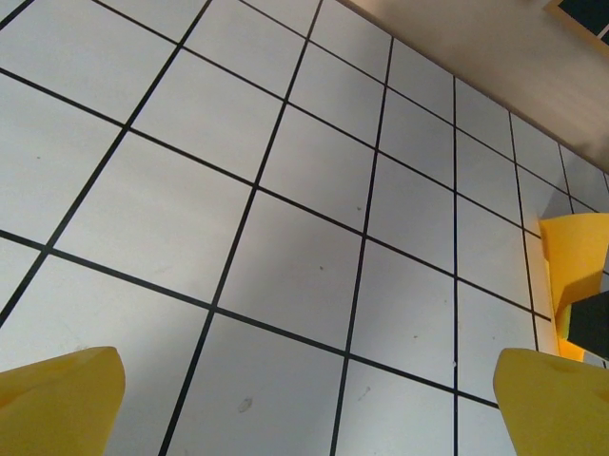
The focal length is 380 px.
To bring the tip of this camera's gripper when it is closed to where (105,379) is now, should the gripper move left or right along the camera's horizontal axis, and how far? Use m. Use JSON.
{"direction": "left", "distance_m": 0.047}

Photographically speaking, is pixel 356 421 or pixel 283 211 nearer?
pixel 356 421

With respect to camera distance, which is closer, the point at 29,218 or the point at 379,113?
the point at 29,218

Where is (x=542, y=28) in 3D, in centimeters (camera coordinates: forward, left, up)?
(46.1, -29.7, 24.9)

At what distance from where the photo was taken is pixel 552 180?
0.496 m

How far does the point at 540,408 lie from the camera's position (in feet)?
0.256

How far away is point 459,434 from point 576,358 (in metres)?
0.180

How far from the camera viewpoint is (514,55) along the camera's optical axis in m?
0.491

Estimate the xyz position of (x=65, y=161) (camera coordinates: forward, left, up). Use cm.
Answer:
(23.5, 14.9, 4.4)

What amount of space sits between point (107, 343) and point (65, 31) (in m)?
0.228

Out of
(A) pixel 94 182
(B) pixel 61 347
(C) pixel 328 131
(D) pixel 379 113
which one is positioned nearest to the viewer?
(B) pixel 61 347

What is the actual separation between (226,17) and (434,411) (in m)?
0.383

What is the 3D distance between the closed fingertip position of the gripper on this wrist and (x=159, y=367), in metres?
0.149

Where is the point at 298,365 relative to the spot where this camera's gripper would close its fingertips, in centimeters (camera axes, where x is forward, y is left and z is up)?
(15.2, 0.4, -5.4)

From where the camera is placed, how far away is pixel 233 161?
0.289 m

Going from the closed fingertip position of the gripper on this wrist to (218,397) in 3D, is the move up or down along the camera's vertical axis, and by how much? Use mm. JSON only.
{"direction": "down", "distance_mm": 63}

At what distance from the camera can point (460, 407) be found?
0.287 m

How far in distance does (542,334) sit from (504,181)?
0.179 m

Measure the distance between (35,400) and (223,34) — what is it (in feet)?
1.138

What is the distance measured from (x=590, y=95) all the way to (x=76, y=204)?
0.633 m

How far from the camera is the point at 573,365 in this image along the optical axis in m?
0.080

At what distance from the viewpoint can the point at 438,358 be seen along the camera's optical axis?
0.972 feet

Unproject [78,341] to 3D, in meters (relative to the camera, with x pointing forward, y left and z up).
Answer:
(0.199, 0.120, -0.060)

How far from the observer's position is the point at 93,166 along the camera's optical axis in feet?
0.792

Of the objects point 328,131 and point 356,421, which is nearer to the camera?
point 356,421

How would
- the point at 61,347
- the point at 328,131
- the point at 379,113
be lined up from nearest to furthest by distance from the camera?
the point at 61,347
the point at 328,131
the point at 379,113

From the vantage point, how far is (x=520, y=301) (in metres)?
0.368
